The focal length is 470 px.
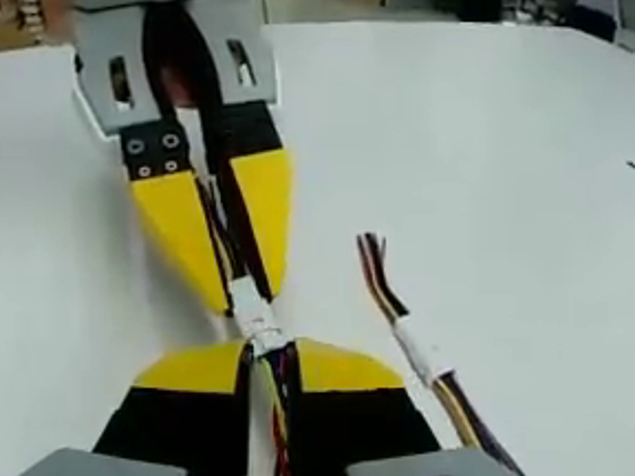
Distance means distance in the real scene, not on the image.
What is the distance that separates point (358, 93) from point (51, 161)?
27.7cm

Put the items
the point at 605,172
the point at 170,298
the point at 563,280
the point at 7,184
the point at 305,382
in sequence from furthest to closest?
the point at 605,172 → the point at 7,184 → the point at 563,280 → the point at 170,298 → the point at 305,382

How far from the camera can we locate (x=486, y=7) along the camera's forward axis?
424.7 centimetres

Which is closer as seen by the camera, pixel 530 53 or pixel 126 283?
pixel 126 283

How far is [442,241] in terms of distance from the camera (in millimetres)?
248

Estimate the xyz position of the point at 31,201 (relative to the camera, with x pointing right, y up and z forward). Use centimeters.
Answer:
(-16.9, 1.5, 24.0)

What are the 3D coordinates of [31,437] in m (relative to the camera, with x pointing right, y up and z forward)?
(-0.095, -0.077, 0.132)

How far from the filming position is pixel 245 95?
0.162 metres

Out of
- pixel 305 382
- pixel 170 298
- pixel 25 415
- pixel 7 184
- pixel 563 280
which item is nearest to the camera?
pixel 305 382

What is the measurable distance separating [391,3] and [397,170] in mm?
4767

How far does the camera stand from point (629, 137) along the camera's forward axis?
1.282 ft

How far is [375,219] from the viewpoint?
0.261 m

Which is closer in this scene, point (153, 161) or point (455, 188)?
point (153, 161)

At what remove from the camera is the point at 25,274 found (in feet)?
0.637

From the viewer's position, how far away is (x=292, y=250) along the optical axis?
0.234 meters

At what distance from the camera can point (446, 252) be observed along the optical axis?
24.2 cm

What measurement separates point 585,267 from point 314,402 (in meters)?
0.209

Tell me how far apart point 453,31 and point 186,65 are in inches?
25.19

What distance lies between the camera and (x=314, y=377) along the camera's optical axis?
10.0 centimetres

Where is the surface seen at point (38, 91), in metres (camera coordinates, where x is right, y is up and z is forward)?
(-0.271, 0.134, 0.379)

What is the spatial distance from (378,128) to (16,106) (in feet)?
1.050

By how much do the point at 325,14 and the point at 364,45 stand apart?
12.542 feet
